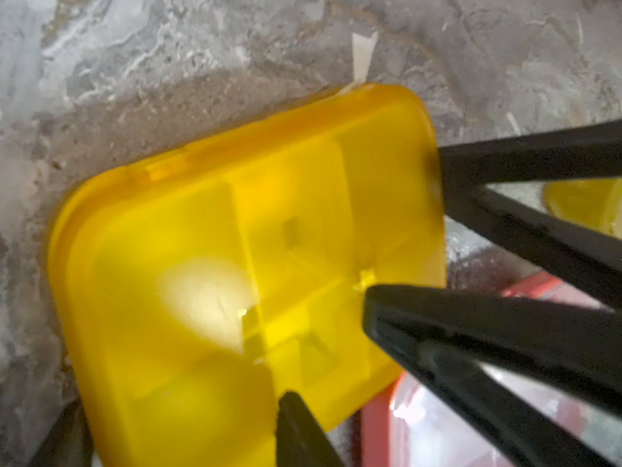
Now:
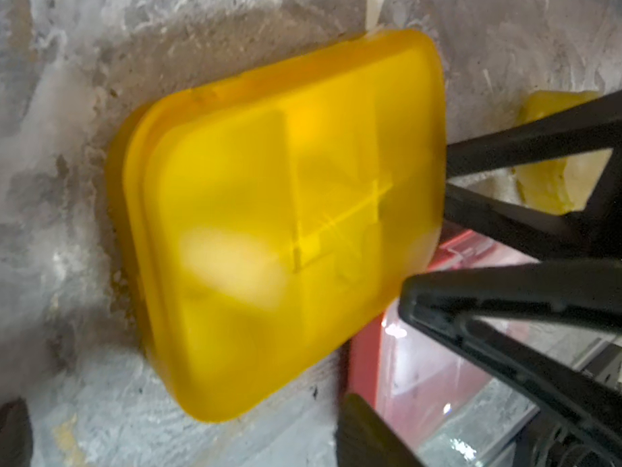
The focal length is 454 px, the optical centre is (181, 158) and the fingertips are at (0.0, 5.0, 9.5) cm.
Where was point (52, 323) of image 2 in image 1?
out of view
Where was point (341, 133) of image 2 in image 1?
[312, 200]
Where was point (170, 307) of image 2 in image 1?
[104, 401]
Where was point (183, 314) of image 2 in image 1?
[121, 409]
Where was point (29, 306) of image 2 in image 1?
out of view
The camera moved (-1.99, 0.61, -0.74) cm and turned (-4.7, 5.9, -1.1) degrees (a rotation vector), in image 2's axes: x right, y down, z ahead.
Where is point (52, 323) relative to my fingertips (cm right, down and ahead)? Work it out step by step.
Same point in image 1: out of view, so can't triangulate
Depth ≈ 9.6 cm
Right of the camera ≈ -2.7 cm
Down from the camera ≈ 3.3 cm
Offset = (right, down, depth) - fingertips = (-2.7, 3.3, 9.6) - (0.0, 5.0, 9.5) = (-2.7, -1.7, 0.1) cm
Would closing now pinch that exact spot? maybe
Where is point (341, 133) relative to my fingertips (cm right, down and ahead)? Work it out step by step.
Same point in image 1: (312, 200)
Lens distortion: small
Corrected for the turn = (312, 200) rotated by (4.7, -5.9, 1.1) degrees = (262, 164)
Shift in x = 262 - 341 = -79 px
Pixels from centre = 262 - 181 = 81 px
Depth = (focal length * move right - pixels from centre * move ahead) / shift = (454 * (-1.99) - 81 * (-0.74)) / (-79) = (-903.46 - (-59.94)) / (-79) = -843.52 / (-79) = 10.7 cm
Right of the camera = (x - centre x) * depth / focal length = (341 - 181) * 10.7 / 454 = 3.8 cm
Down from the camera = (y - centre y) * depth / focal length = (133 - 158) * 10.7 / 454 = -0.6 cm
Offset = (right, down, depth) - fingertips = (3.8, -0.6, 10.7) - (0.0, 5.0, 9.5) = (3.8, -5.6, 1.2) cm
Would closing now pinch that exact spot? no
